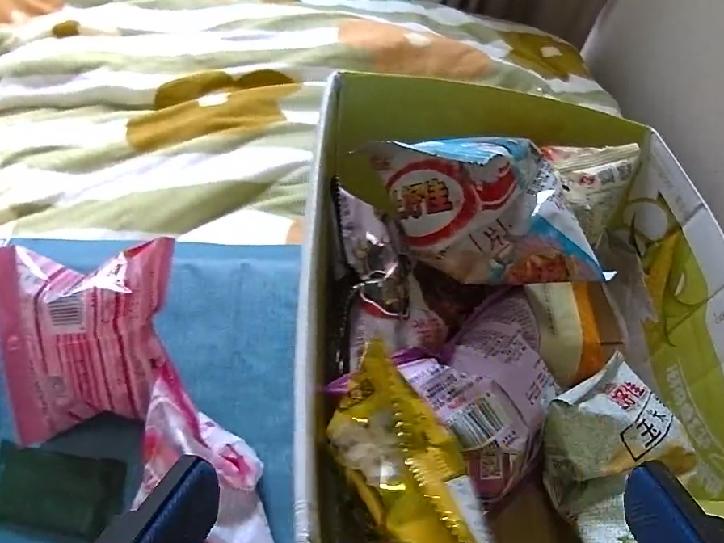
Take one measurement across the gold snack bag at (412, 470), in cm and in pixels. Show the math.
Real size ≈ 3.7 cm
Edge pixels: (357, 496), (460, 449)
Size in the image = √((460 − 357)² + (496 − 449)²) = 113 px
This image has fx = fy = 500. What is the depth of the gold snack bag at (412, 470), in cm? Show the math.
Depth = focal length × real size ÷ size in the image = 500 × 3.7 ÷ 113 = 16.4 cm
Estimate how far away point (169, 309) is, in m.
0.29
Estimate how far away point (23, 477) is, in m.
0.20
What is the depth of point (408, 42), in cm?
77.0
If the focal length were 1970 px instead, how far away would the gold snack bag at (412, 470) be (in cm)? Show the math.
Depth = focal length × real size ÷ size in the image = 1970 × 3.7 ÷ 113 = 64.5 cm
